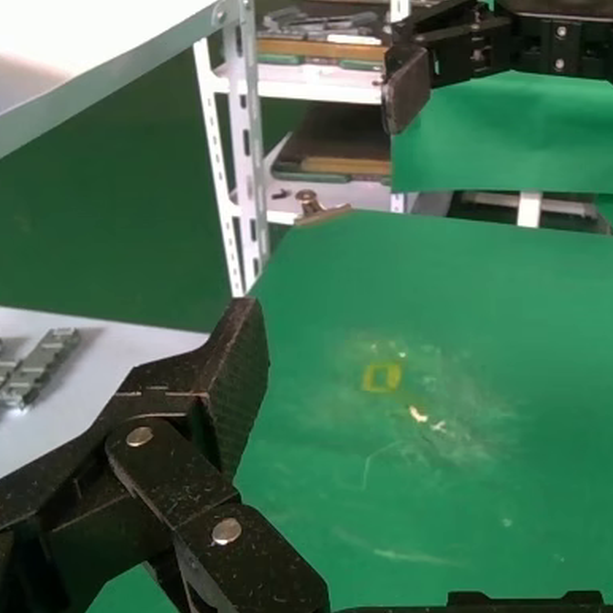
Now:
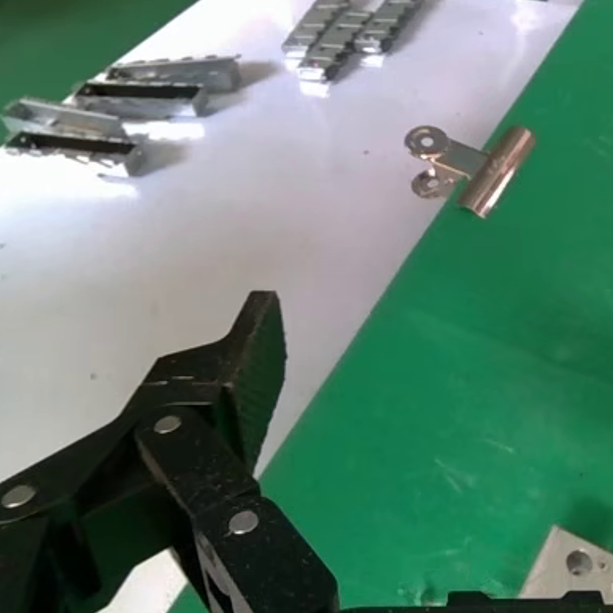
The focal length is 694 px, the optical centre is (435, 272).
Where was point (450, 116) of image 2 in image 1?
hidden
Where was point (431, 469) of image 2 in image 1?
out of view
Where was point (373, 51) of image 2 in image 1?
[16, 405]
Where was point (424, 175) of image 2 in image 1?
hidden
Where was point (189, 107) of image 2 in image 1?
out of view
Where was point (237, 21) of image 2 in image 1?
out of view
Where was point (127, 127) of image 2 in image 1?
out of view
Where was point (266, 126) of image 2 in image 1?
out of view
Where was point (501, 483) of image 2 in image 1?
out of view
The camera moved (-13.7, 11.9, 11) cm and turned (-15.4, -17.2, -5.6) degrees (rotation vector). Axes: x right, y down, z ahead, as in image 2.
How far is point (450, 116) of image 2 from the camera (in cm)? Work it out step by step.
Same point in image 1: hidden, so can't triangulate
Depth ~ 60.6 cm
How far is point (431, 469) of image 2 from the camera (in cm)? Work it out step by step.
Same point in image 1: out of view, so can't triangulate
Depth ~ 26.1 cm
